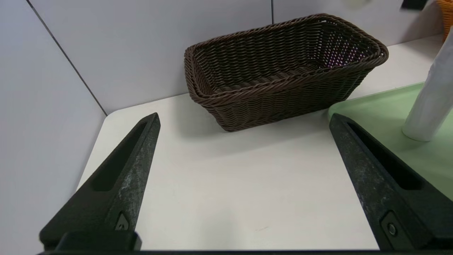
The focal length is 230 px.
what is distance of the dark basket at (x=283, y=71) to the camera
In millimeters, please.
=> ~492 mm
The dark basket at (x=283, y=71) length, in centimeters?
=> ~29.2 cm
